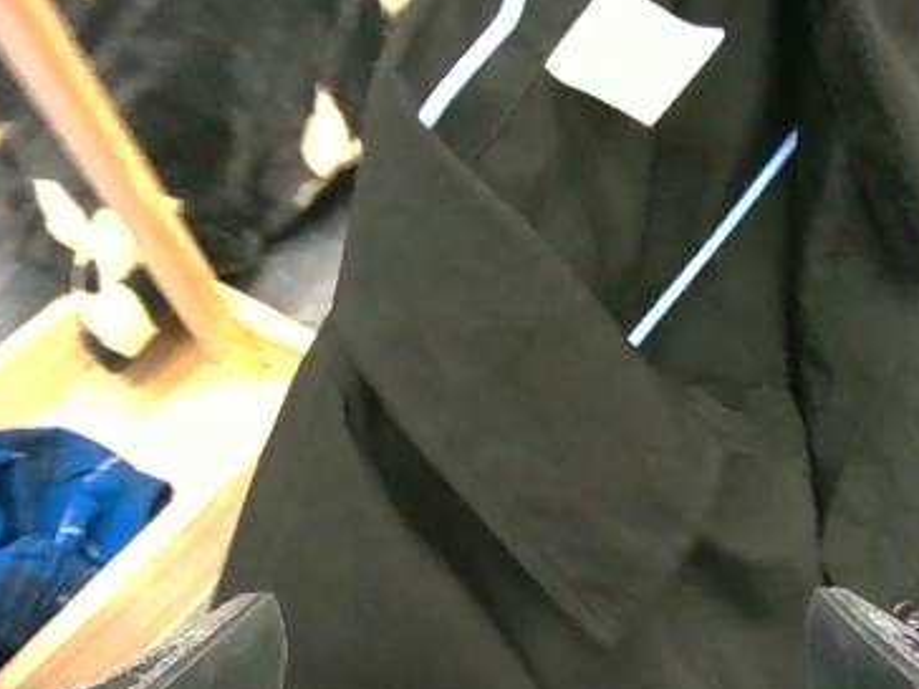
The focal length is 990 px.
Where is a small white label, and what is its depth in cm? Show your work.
Location: (627, 54)
Edges: (607, 101), (658, 8)
Span in pixels = sqrt((658 - 607)**2 + (101 - 8)**2) = 106 px
Real span ~ 2.5 cm
Depth = focal length * real span / span in pixels = 990 * 2.5 / 106 = 23.3 cm
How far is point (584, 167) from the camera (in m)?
0.240
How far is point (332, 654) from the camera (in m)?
0.227
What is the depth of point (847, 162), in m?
0.255
